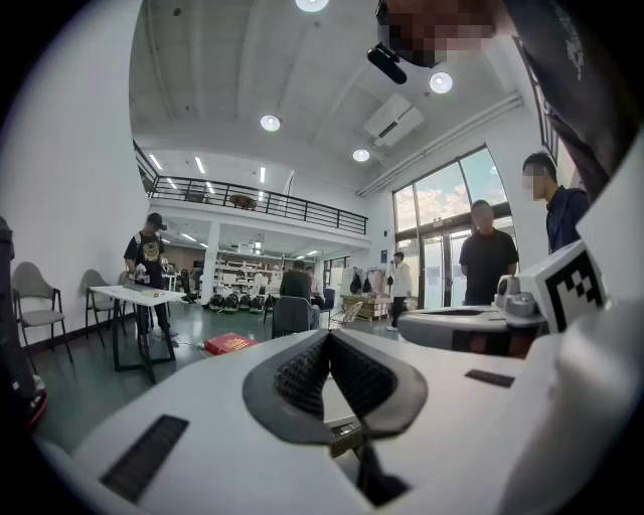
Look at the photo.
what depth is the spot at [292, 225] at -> 4.36 metres
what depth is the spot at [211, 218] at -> 3.36 metres
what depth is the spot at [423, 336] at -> 0.12 metres
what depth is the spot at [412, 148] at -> 3.67 metres
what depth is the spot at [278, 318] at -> 1.56 metres
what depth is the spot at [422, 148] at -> 3.27 metres
